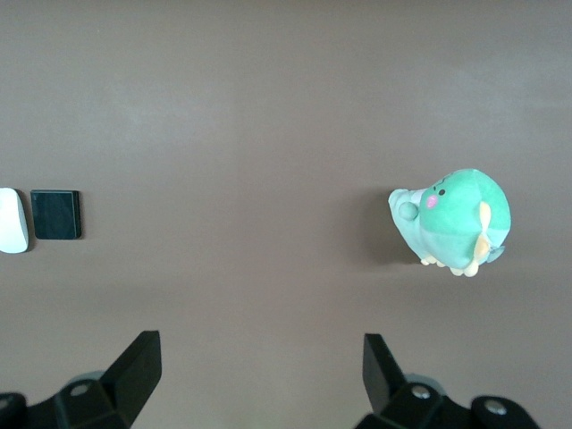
Estimate how far from the lens the mouse seen at (10, 222) is. In cm, please.
57.2
distance from the phone seen at (55, 214) to the mouse seen at (10, 222)? In cm, please.
7.2
Where along the depth axis is the phone seen at (55, 214), counting from the camera? In cm, please.
58.1
what is distance of the spot at pixel (288, 296) to the camera
In cm, please.
61.1
Range to the spot at pixel (155, 303)? In cm, please.
61.9
Depth to the spot at pixel (532, 378), please. In cm, please.
62.3
What's the camera depth reading for the spot at pixel (172, 71)? In cm, please.
55.6
How far back from the lens is the spot at pixel (372, 203)? In cm, please.
58.2
